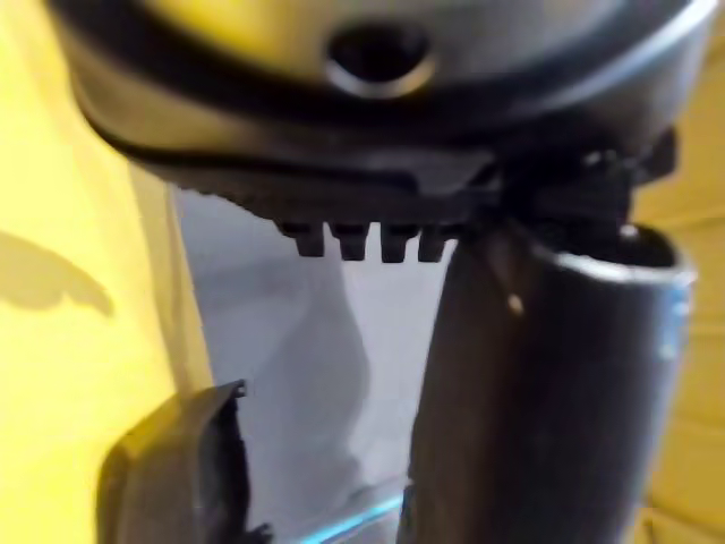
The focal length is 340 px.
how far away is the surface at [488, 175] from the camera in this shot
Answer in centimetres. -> 5.3 cm
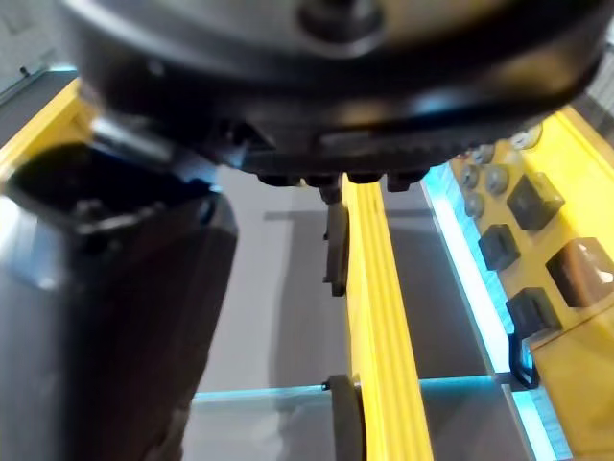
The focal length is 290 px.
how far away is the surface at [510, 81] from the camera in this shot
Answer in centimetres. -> 4.7 cm
